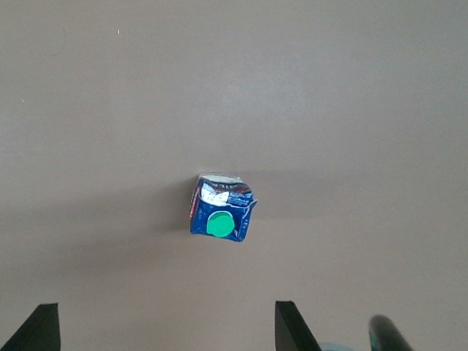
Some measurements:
Input: How far ahead, along the approach direction, is the blue milk carton near column 223, row 201 from the gripper fingers? (in centimetres) Digits only.
Output: 27.9
Input: How much do the fingers need to go left or right to get in line with the blue milk carton near column 223, row 201? (in centimetres)
Output: 5.2 to the right
